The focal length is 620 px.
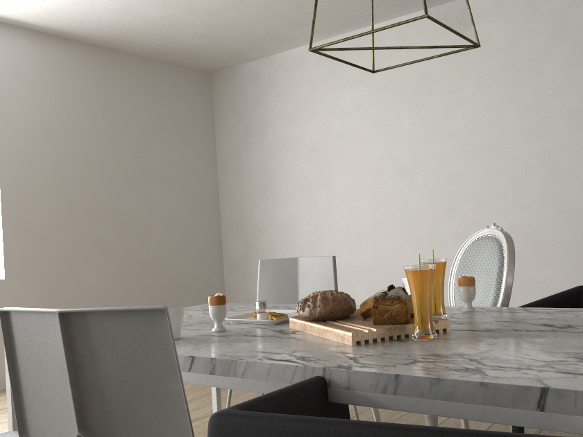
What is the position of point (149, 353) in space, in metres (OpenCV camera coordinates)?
(-0.21, 0.20, 0.93)

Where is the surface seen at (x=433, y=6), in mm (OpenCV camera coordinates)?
(304, -455, 1318)

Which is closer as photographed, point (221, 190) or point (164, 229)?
point (164, 229)

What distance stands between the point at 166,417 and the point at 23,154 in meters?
3.64

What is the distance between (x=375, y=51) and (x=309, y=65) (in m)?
0.61

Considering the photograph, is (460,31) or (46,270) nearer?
(460,31)

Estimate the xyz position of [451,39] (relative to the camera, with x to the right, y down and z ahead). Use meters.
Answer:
(1.10, -1.23, 4.22)

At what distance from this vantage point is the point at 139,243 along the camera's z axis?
484cm

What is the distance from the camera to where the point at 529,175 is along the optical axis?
3.91 m

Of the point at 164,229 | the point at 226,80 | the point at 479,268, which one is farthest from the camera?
the point at 226,80

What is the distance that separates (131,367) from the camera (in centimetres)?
94

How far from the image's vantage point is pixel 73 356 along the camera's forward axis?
964 mm

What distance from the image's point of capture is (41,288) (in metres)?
4.16

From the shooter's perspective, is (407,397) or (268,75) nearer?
(407,397)

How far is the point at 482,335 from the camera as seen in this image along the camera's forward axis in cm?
137

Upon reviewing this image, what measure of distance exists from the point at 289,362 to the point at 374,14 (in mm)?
3657

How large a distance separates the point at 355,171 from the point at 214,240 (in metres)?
1.52

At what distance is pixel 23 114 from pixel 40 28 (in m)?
0.61

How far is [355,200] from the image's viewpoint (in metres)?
4.70

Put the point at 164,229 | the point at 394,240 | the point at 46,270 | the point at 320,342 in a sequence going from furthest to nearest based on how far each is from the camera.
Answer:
the point at 164,229, the point at 394,240, the point at 46,270, the point at 320,342

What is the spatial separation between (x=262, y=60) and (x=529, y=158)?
241 cm

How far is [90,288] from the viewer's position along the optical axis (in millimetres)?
4457

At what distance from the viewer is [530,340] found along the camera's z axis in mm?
1263
